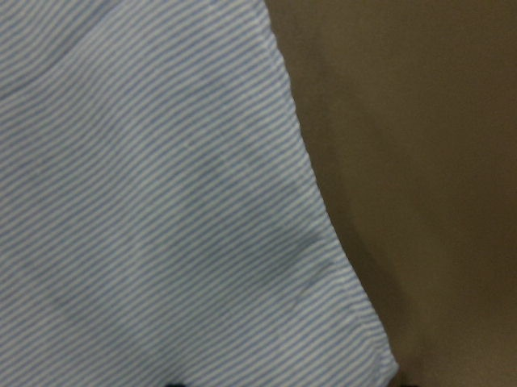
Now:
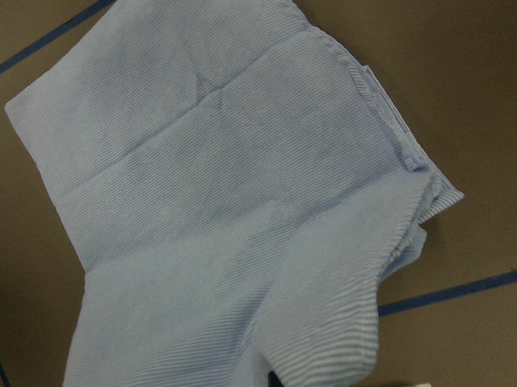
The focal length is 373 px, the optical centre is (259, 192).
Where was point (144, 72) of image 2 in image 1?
out of view
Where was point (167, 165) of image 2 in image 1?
out of view
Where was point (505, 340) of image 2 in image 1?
out of view
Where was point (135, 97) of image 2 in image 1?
out of view
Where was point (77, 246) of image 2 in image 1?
out of view
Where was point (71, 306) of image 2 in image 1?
out of view
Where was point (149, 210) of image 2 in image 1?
out of view
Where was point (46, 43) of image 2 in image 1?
out of view
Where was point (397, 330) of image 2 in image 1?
out of view
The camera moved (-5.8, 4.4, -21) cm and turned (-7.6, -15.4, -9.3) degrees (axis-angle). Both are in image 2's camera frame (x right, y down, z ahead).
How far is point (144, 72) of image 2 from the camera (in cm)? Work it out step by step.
Same point in image 1: out of view, so can't triangulate
Estimated depth ~ 37.4 cm
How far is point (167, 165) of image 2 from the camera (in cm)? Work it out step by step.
Same point in image 1: out of view, so can't triangulate
Estimated depth ~ 38.2 cm
